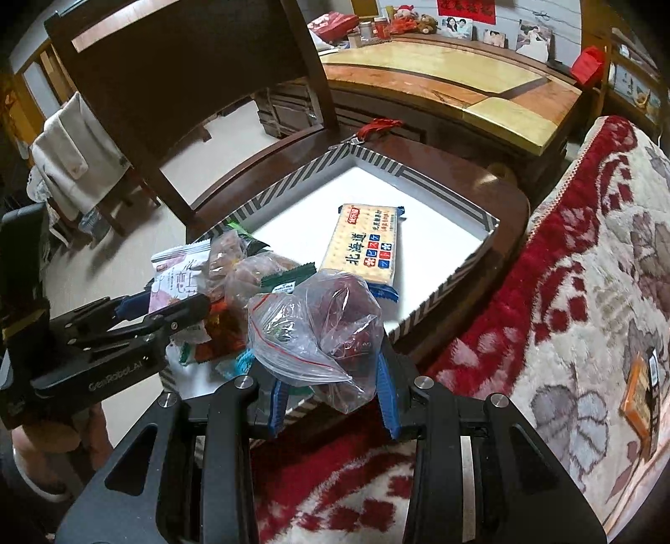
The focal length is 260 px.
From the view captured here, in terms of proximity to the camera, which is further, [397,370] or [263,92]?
[263,92]

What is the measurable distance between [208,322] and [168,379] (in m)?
0.072

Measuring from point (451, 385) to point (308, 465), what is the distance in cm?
13.7

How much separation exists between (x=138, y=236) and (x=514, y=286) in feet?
5.271

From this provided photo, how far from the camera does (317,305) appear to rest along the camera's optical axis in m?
0.111

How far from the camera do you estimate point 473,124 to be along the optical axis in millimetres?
365

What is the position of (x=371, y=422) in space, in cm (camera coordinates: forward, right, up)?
(18.6, 3.2, -12.3)

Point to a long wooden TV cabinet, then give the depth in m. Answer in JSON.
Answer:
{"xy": [440, 84], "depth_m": 0.442}

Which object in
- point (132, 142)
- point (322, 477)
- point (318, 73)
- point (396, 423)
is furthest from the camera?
point (318, 73)

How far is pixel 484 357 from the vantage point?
18.6 cm

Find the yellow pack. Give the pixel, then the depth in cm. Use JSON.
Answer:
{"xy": [364, 251], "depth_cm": 20.8}

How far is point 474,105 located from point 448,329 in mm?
451

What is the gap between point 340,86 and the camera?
0.589m

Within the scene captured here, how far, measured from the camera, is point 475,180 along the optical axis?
0.274m

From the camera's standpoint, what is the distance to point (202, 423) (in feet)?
0.206

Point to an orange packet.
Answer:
[641,393]

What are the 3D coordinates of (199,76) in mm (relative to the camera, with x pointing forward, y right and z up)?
(258, -194, 291)

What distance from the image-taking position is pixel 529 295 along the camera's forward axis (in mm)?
200

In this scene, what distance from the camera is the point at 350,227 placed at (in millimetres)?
233
